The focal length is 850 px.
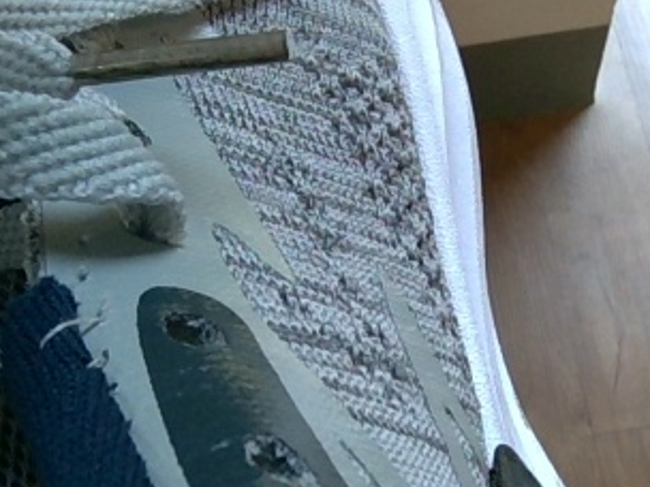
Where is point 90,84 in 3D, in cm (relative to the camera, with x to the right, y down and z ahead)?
(-2.2, -1.5, 8.3)

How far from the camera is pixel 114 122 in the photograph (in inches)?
2.84

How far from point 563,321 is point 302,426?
670mm

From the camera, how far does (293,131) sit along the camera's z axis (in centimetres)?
9.6

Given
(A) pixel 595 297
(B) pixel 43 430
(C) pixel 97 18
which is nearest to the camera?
(B) pixel 43 430

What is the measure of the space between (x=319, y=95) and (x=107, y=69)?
0.090 ft

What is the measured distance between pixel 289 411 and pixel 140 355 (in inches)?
0.48

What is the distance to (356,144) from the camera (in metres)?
0.10

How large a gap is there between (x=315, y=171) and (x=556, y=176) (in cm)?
70.2

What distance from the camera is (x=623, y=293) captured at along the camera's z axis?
70.6 cm

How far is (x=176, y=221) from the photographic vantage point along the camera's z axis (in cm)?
7.5

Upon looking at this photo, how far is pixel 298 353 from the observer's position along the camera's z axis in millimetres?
74

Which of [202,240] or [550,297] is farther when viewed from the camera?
[550,297]

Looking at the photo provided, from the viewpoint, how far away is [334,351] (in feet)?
0.26

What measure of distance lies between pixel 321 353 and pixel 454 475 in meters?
0.02

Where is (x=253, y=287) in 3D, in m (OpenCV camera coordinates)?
(-0.006, 0.004, 0.077)

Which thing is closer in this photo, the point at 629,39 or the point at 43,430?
the point at 43,430

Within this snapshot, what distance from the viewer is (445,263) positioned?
9.9 cm

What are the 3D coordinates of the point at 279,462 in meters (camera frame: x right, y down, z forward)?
(-0.003, 0.017, 0.064)

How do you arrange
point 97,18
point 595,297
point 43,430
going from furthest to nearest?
point 595,297, point 97,18, point 43,430

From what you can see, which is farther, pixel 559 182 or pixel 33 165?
pixel 559 182

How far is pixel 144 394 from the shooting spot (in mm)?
64
